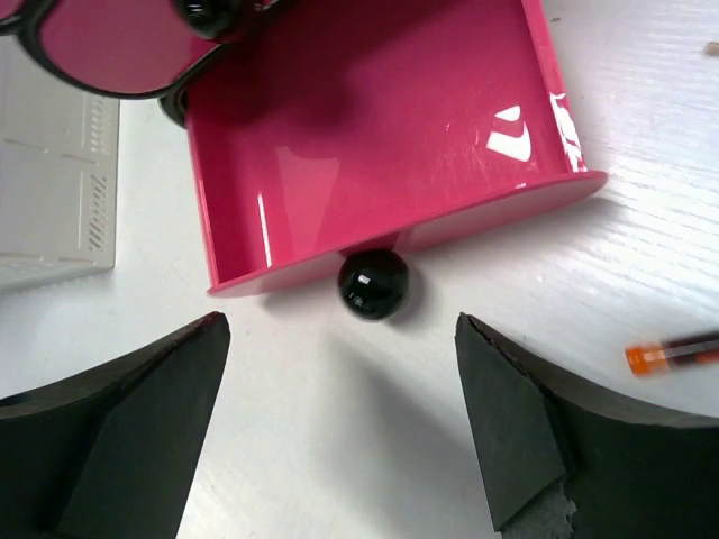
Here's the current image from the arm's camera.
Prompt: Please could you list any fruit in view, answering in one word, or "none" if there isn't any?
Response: None

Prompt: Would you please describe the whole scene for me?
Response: An open-topped pink box, like a drawer, lies on a pale surface, with a shiny black knob on its front between two dark gripper fingers. Pink-tinted glasses with dark frames overlap its top left corner, and part of a white slotted plastic container is at the left. At the right edge is part of a slim object with an orange end and a dark body.

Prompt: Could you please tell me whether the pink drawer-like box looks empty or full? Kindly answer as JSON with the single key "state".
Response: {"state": "empty"}

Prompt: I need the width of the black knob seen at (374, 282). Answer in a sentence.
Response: It measures about 28 millimeters.

